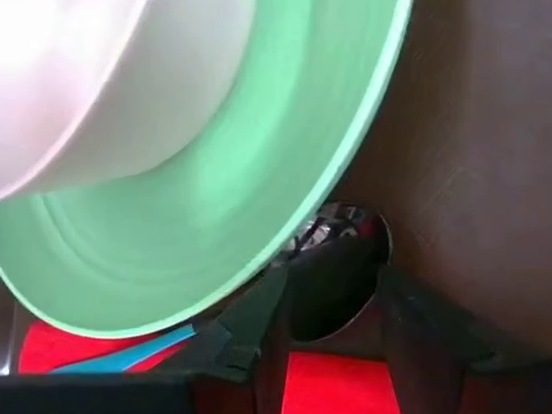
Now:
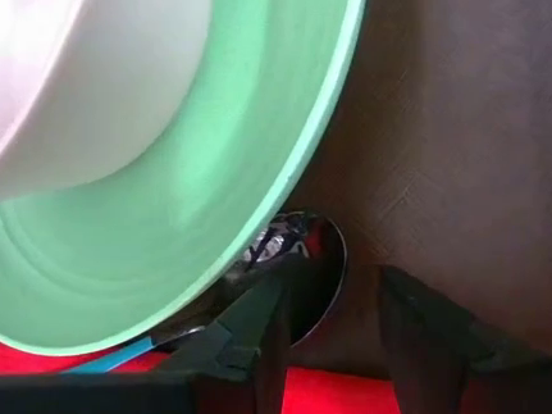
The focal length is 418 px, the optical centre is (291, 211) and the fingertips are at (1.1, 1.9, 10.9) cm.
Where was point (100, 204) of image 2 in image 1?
[140, 196]
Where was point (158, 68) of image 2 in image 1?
[203, 68]
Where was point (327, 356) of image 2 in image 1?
[367, 341]
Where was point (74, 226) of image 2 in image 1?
[115, 216]
